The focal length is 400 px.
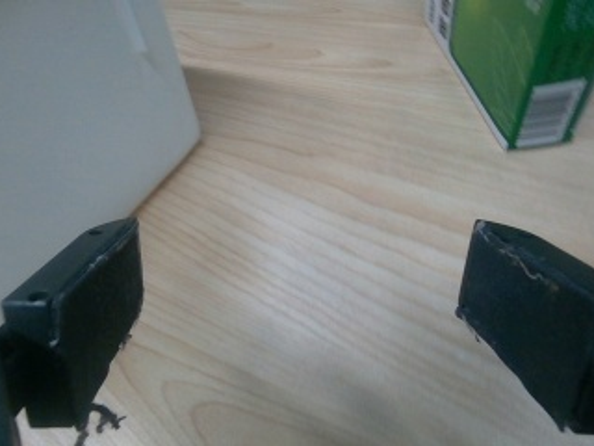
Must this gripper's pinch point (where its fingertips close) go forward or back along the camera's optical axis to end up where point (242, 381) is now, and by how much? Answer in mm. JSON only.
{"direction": "forward", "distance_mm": 30}

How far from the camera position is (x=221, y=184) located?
208mm

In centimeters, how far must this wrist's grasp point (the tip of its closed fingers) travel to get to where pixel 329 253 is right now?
6.2

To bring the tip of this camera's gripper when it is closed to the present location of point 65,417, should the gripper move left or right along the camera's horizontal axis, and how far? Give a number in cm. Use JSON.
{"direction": "left", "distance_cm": 3.8}

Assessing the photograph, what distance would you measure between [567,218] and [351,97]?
12.6 centimetres

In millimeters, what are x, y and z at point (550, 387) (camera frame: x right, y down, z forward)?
(44, 29, 74)

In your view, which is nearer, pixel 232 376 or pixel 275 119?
pixel 232 376

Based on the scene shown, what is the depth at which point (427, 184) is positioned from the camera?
19.1 centimetres

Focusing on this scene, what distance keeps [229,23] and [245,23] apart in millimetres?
16

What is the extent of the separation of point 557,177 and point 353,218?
9.0cm

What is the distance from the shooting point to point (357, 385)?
0.138 meters

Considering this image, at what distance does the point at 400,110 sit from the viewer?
0.228 meters

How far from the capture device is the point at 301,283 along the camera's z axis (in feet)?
0.541

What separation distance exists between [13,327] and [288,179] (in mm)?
155

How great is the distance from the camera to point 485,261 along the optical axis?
0.289 ft

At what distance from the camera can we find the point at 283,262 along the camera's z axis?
0.173 metres

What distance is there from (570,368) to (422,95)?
19.2cm

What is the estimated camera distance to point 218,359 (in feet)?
0.486

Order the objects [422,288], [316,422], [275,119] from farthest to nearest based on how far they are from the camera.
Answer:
[275,119] > [422,288] > [316,422]

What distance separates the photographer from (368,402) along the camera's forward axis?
134 millimetres

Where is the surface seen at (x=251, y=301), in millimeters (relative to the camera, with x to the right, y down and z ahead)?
(-19, 32, 162)

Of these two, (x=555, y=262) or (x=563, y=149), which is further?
(x=563, y=149)

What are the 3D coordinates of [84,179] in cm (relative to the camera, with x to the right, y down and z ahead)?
(-9.0, -1.9, 16.4)

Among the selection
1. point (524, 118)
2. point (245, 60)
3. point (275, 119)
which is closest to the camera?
point (524, 118)

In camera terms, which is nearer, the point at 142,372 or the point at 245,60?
the point at 142,372

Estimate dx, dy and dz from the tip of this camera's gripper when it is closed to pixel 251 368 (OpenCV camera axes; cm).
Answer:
(-1.5, 4.6, 3.2)

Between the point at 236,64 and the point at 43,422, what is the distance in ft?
0.875
